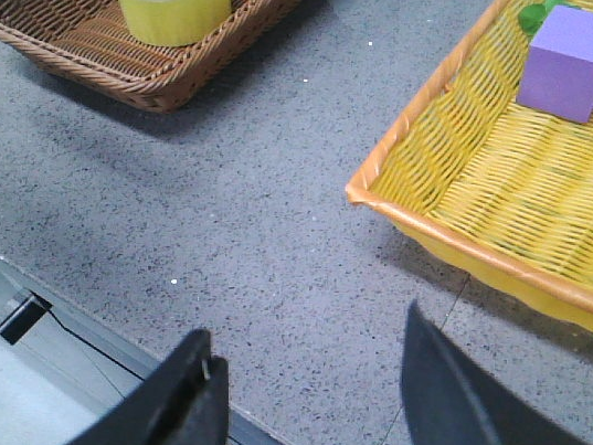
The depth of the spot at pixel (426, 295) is 36.6 centimetres.
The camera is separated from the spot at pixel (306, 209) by 42.0 centimetres.
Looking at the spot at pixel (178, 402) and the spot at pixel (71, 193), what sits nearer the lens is the spot at pixel (178, 402).
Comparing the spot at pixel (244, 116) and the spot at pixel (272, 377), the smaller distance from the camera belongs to the spot at pixel (272, 377).
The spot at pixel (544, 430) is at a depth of 7.3 centimetres.
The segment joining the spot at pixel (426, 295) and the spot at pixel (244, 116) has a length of 23.3 centimetres.
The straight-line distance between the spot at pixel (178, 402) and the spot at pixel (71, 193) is 40.1 centimetres.
